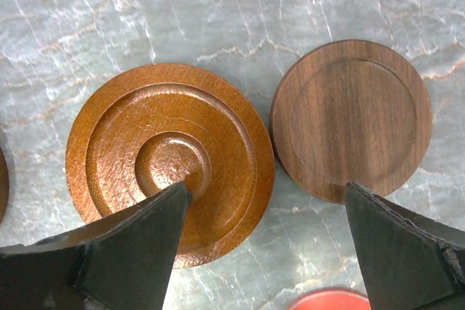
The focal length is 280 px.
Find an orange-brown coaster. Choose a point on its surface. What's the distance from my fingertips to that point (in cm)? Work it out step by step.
Where the fingertips would meet: at (265, 187), depth ≈ 15.0 cm
Orange-brown coaster: at (169, 127), depth ≈ 14.3 cm
Forward = object depth - fingertip depth = 14.3 - 15.0 = -0.7 cm
Right of the fingertips ≈ -4.9 cm
Down from the fingertips ≈ -3.1 cm
Straight-line distance = √(forward² + right² + down²) = √((-0.7)² + (-4.9)² + (-3.1)²) = 5.8 cm
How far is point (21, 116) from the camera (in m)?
0.152
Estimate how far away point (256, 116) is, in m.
0.144
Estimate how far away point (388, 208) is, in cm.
10.2
